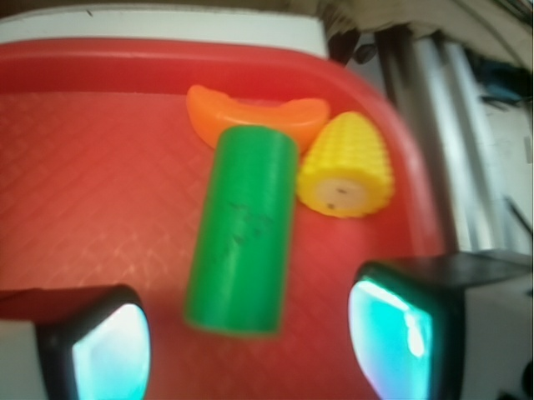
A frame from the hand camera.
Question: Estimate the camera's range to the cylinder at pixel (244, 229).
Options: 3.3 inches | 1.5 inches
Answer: 3.3 inches

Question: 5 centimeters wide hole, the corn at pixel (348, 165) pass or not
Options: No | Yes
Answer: Yes

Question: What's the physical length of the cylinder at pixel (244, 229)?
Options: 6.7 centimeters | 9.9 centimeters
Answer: 6.7 centimeters

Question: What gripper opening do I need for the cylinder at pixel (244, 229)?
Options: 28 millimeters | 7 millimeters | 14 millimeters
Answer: 28 millimeters

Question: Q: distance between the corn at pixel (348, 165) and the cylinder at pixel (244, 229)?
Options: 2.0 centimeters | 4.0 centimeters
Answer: 4.0 centimeters

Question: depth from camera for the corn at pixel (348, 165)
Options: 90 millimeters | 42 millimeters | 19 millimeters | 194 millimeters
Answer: 90 millimeters

